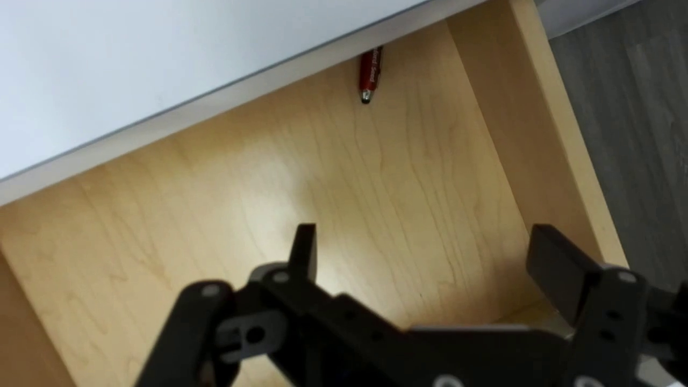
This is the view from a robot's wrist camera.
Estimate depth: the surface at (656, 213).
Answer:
105.6 centimetres
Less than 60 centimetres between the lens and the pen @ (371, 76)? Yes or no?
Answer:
Yes
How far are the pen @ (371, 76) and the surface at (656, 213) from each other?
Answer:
113.5 centimetres
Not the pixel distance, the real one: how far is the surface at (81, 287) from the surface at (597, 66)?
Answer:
116.8 centimetres
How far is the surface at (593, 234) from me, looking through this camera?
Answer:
22.2 centimetres
